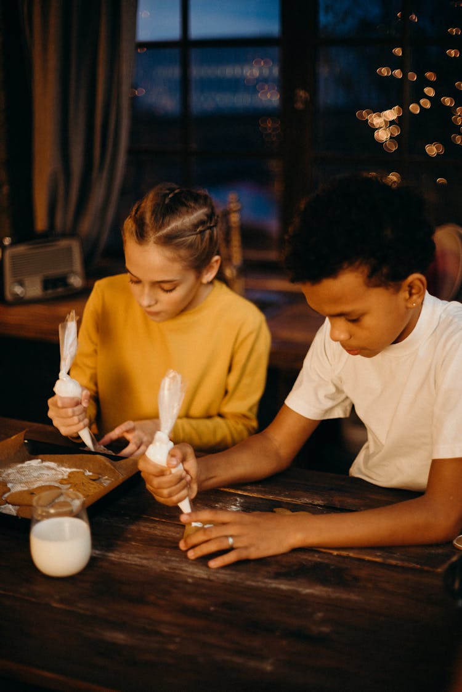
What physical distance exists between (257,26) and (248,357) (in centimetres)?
189

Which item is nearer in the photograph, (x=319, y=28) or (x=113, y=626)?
(x=113, y=626)

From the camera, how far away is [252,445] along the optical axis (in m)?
1.58

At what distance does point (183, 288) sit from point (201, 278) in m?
0.08

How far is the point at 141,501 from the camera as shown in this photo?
57.5 inches

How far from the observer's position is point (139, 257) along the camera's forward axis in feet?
5.85

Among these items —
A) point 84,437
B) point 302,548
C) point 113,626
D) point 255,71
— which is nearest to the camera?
point 113,626

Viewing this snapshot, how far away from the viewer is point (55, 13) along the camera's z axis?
3.23 metres

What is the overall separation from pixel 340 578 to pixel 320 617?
0.38 feet

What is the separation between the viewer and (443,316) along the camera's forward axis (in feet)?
4.87

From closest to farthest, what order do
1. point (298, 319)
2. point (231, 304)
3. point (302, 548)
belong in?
point (302, 548)
point (231, 304)
point (298, 319)

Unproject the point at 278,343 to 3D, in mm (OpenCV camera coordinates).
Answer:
(160, -8, 2580)

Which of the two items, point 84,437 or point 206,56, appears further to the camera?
point 206,56

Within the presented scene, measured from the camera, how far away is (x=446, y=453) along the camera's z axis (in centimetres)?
134

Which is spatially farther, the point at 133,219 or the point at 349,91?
the point at 349,91

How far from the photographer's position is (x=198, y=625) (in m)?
1.09

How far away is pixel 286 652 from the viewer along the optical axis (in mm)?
1034

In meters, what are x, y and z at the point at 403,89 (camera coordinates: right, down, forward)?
(0.68, -1.01, 3.03)

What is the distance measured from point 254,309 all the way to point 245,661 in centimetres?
113

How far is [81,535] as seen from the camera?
1207 mm

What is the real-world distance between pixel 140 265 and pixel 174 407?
561mm

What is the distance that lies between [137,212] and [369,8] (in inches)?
68.6

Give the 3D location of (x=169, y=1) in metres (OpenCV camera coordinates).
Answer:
(-0.27, -1.50, 3.34)
